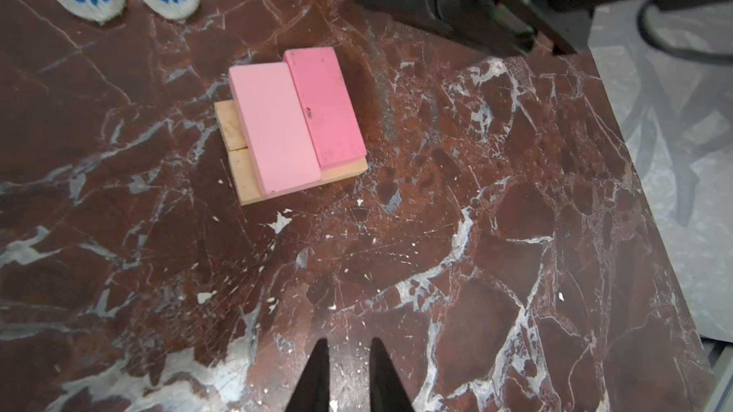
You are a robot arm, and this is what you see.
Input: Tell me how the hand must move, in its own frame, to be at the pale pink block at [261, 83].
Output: left by 1.6 inches / up by 2.9 inches / forward by 3.3 inches
